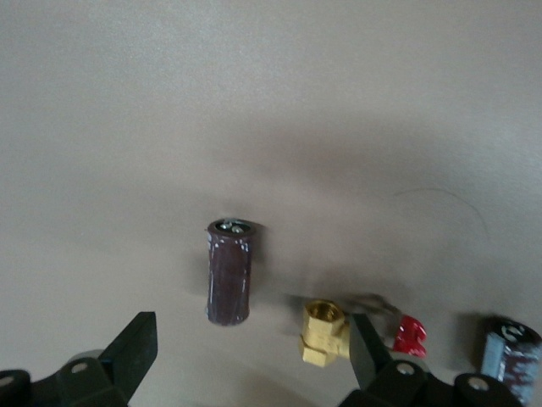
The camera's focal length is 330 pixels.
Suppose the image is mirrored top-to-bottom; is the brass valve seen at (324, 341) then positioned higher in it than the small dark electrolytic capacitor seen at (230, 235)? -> yes
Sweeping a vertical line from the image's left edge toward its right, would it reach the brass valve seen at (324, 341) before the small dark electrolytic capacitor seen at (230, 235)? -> no
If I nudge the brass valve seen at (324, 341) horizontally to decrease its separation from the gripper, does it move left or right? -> left
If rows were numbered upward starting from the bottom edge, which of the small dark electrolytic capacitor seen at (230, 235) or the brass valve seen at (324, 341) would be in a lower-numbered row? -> the brass valve
